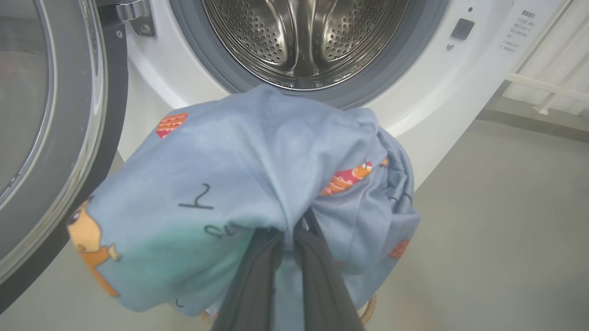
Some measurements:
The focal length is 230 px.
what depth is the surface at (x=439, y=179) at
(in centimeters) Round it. 81 centimeters from the camera.
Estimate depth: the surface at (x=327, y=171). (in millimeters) Maybe 91 millimeters.
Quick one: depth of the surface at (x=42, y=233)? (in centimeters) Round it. 14 centimeters, roughly.
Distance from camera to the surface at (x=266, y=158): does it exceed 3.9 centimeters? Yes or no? yes
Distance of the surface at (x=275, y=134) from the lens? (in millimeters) About 89 millimeters.
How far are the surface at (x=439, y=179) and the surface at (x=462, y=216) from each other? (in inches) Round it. Estimated: 6 inches.
